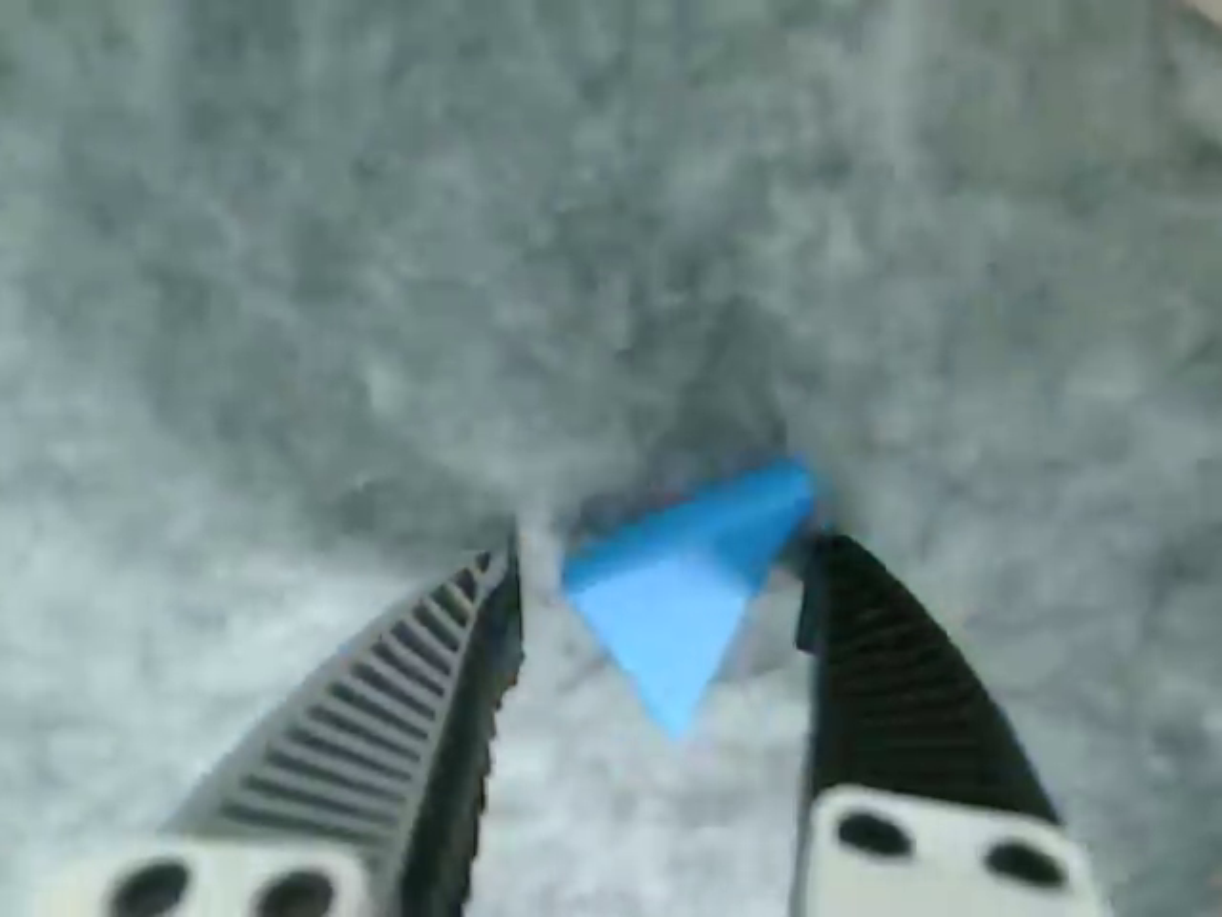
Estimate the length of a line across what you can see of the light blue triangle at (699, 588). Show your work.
Physical size: about 3.5 cm
Edge pixels: (610, 654), (812, 505)
Apparent size = sqrt((812 - 610)^2 + (654 - 505)^2) = 251 px
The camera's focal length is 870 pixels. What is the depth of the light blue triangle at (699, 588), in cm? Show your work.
Depth = focal length * physical size / apparent size = 870 * 3.5 / 251 = 12.1 cm
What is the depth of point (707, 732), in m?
0.145
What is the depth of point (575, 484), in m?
0.120
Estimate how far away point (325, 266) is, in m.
0.102
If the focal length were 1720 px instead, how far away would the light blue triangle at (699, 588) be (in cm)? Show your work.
Depth = focal length * physical size / apparent size = 1720 * 3.5 / 251 = 24.0 cm
